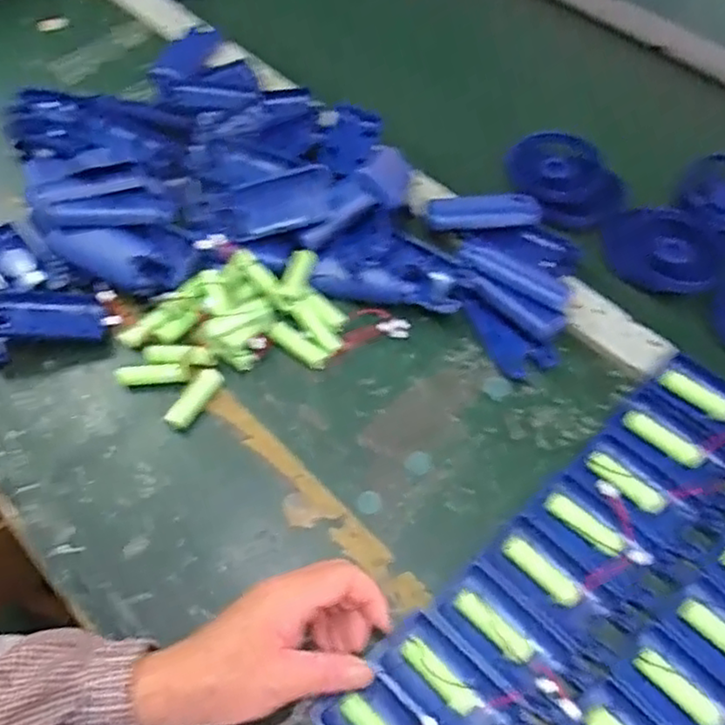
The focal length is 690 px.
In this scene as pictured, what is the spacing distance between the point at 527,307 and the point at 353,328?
13.6cm

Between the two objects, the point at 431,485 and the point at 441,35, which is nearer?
the point at 431,485

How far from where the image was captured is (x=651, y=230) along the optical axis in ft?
1.949

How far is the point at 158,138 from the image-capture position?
62.1 cm

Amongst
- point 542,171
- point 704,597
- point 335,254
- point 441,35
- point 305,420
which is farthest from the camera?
point 441,35

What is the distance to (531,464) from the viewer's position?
0.487 m

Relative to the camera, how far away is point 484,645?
1.370 ft

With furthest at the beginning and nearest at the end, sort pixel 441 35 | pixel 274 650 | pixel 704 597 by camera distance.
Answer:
1. pixel 441 35
2. pixel 704 597
3. pixel 274 650

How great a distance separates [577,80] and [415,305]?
995 millimetres

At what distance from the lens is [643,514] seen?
0.455m

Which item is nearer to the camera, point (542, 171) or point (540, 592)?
point (540, 592)

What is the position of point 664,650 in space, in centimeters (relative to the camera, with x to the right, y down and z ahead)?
(18.1, 17.3, 41.3)

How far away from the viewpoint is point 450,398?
20.22 inches

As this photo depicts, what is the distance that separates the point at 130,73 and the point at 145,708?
2.049 feet

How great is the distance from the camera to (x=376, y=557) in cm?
45.3

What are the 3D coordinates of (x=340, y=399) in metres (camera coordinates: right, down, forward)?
(-0.017, 0.028, 0.513)

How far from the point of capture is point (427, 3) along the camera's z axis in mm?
1291

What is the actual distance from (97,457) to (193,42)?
479mm

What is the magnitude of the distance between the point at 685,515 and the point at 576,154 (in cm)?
34.6

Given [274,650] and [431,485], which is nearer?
[274,650]

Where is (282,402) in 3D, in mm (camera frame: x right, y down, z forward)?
(-60, 30, 515)

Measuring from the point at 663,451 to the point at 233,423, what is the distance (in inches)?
12.05

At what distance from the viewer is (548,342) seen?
0.528m
